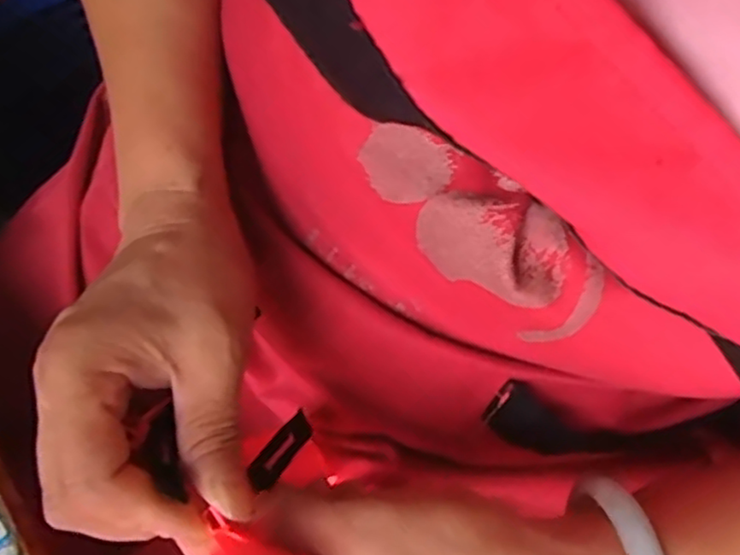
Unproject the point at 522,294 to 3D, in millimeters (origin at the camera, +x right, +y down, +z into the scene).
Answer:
(50, 6, 219)

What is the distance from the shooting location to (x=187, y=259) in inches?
9.51

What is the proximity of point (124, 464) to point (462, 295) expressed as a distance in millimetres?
130

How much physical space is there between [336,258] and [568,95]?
14.9 centimetres

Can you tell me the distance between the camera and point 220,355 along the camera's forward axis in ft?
0.762

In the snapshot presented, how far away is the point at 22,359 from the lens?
41.5 cm

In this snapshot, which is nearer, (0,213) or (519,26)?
(519,26)

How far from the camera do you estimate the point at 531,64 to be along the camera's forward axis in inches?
6.28

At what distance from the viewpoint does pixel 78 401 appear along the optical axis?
0.209 m

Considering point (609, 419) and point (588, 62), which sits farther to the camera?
point (609, 419)

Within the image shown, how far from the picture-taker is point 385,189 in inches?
9.25

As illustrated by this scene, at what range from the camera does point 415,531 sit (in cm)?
22.1

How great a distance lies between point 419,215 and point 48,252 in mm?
277

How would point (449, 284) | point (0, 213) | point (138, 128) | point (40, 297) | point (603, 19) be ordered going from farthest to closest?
point (0, 213) → point (40, 297) → point (138, 128) → point (449, 284) → point (603, 19)

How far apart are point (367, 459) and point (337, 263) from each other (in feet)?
0.360

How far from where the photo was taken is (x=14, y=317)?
412 millimetres

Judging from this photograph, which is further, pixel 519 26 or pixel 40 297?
pixel 40 297

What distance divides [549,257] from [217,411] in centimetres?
12.6

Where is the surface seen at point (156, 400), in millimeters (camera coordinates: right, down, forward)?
(-78, 45, 241)

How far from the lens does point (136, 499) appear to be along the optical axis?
0.211m

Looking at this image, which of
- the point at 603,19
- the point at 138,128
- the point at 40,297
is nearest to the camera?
the point at 603,19

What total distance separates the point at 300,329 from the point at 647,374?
14.8 cm

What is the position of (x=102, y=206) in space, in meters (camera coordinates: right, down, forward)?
(-0.163, -0.043, 0.402)
